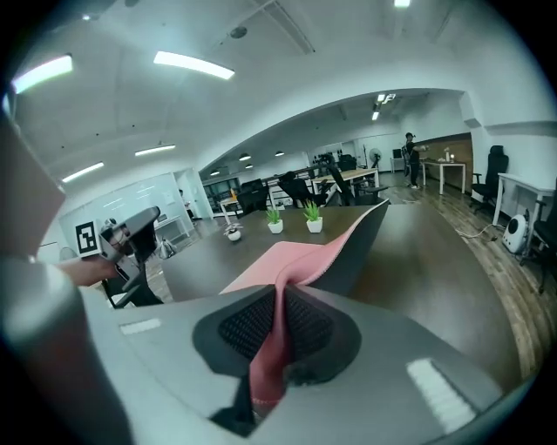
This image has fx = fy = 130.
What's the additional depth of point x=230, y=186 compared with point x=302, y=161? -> around 0.97 metres
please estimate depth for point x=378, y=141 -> around 3.37 metres
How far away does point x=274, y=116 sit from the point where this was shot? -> around 2.33 metres
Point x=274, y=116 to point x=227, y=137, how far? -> around 1.62 metres
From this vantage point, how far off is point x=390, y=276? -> around 0.23 metres
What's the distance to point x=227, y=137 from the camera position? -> around 3.18 metres
